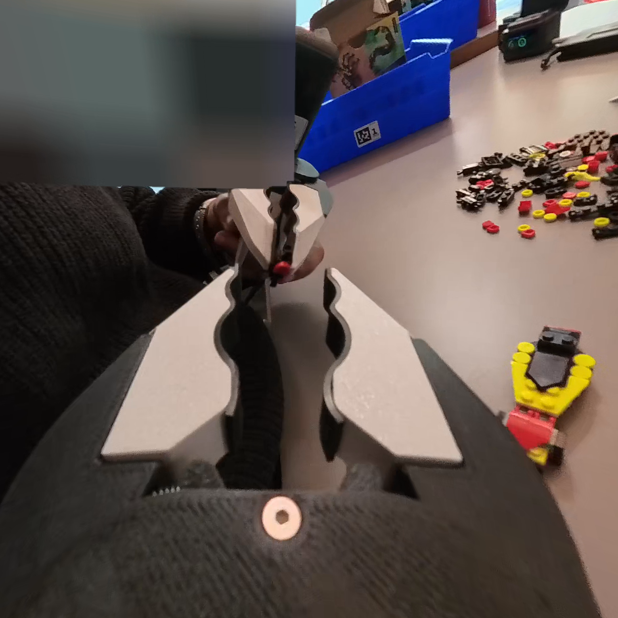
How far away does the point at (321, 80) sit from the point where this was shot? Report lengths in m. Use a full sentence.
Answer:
The point at (321, 80) is at a depth of 0.229 meters.
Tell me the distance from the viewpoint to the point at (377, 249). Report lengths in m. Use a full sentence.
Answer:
From the viewpoint of this photo, the point at (377, 249) is 0.340 meters away.
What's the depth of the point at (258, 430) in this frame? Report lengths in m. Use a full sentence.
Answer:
In camera coordinates, the point at (258, 430) has a depth of 0.207 meters.
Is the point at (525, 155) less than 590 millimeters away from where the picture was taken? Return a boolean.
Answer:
True
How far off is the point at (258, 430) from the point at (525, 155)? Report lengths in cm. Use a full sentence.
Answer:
A string stretched from the point at (525, 155) to the point at (258, 430) would measure 38.3 centimeters.
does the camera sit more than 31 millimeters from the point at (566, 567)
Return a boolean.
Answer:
True
